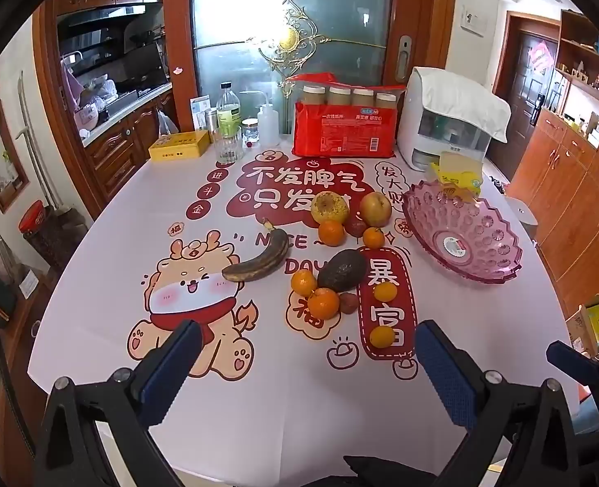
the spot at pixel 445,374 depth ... 7.5 cm.
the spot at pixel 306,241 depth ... 45.9 cm.
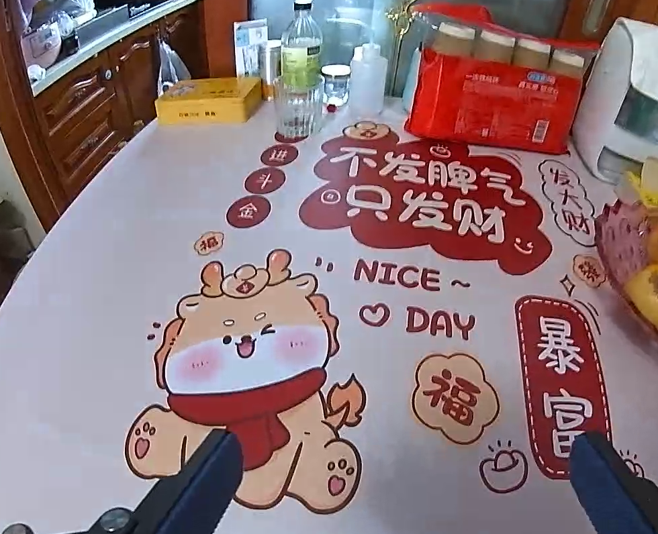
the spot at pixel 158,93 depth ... 177.6 cm.
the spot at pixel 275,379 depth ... 35.9 cm.
